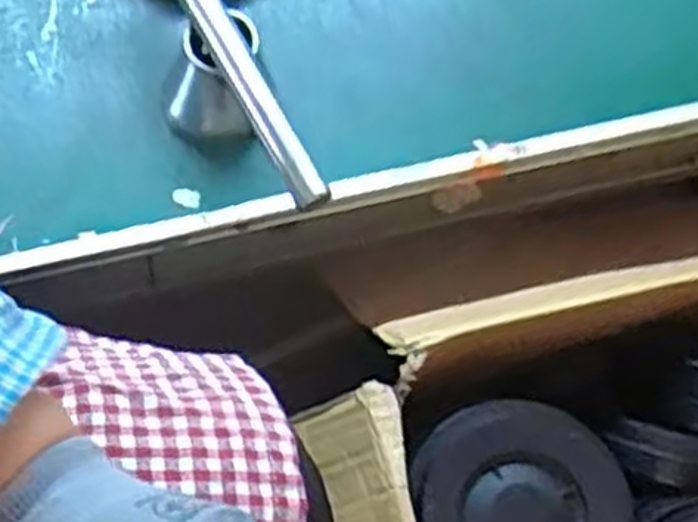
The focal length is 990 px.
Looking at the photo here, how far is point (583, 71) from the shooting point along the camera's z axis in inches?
23.45

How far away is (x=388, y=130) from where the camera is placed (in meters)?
0.574

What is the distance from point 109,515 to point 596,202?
560 mm

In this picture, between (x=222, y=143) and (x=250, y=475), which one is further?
(x=222, y=143)

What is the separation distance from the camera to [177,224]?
0.528 metres

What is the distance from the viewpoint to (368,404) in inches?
21.45

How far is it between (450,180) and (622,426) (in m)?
0.181

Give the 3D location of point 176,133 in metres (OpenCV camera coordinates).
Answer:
(-0.095, -0.070, 0.545)

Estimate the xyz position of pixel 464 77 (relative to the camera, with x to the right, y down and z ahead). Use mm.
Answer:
(61, -102, 590)

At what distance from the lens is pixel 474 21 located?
606 mm

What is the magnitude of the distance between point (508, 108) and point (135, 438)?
0.303 meters

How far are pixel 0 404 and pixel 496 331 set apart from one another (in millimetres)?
339

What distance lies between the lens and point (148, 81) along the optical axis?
0.554 meters

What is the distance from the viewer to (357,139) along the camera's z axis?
0.572 meters

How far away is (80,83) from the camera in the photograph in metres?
0.553

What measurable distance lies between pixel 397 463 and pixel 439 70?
0.735ft

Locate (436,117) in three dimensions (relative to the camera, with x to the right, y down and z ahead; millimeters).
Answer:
(45, -78, 579)

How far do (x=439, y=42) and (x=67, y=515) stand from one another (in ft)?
1.283

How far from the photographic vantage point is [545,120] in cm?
58.3
